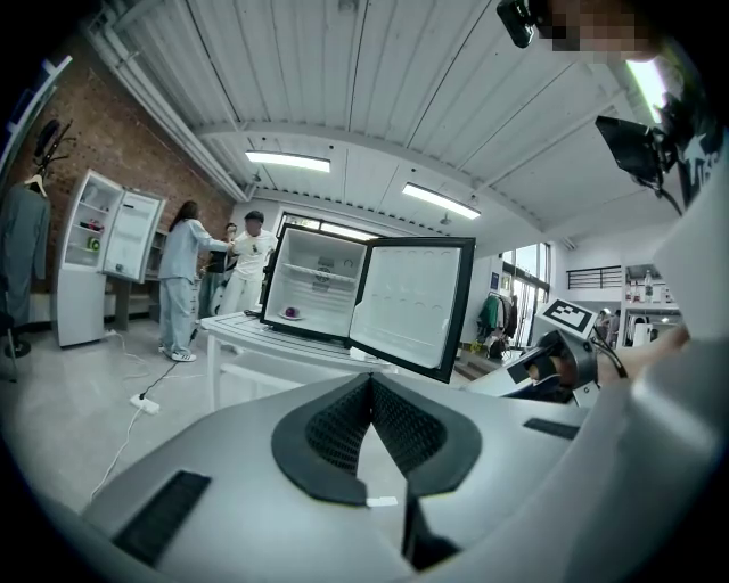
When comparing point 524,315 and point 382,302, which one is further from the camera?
point 524,315

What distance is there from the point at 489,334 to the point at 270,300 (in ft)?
14.160

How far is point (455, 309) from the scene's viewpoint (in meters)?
0.488

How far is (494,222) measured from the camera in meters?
2.680

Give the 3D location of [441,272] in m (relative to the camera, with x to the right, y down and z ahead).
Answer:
(0.245, -0.058, 0.536)

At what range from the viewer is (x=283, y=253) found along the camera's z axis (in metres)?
0.737

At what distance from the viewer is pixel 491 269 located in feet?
12.144

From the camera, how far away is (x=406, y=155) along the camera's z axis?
1.744m

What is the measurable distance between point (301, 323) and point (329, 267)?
35.9 centimetres

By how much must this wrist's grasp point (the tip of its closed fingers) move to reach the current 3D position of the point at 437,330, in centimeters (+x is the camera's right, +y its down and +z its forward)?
(21.5, 7.3, 39.7)

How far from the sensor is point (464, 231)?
342.7 cm

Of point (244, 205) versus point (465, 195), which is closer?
point (465, 195)

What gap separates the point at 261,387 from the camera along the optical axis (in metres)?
1.124

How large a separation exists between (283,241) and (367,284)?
42.6cm

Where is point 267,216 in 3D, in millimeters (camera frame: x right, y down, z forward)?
(-2243, -1663, 3408)

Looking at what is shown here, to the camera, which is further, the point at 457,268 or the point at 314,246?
the point at 314,246

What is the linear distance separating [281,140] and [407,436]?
305.6 centimetres

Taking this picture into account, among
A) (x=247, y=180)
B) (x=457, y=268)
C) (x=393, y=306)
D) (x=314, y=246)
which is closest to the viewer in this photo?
(x=457, y=268)

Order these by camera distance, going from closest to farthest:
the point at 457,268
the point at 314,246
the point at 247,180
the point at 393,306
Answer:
1. the point at 457,268
2. the point at 393,306
3. the point at 314,246
4. the point at 247,180

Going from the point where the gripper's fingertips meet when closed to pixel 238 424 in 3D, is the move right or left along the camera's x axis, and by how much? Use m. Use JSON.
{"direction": "left", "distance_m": 0.059}

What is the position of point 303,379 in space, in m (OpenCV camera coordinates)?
(-0.297, 0.425, 0.735)

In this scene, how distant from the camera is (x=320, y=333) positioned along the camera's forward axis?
2.385ft

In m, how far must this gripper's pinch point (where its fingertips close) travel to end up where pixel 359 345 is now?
0.544

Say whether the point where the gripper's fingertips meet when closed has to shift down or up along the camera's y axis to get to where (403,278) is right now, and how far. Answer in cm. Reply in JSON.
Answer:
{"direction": "up", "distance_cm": 9.7}

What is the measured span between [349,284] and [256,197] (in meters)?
3.950

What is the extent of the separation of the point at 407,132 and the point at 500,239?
3.055 metres

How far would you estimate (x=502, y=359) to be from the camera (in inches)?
132.64
